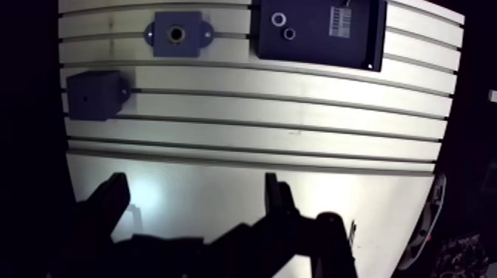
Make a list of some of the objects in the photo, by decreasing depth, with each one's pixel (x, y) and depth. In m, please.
dark blue metal box: [349, 33], 0.426 m
blue mounting block: [171, 34], 0.414 m

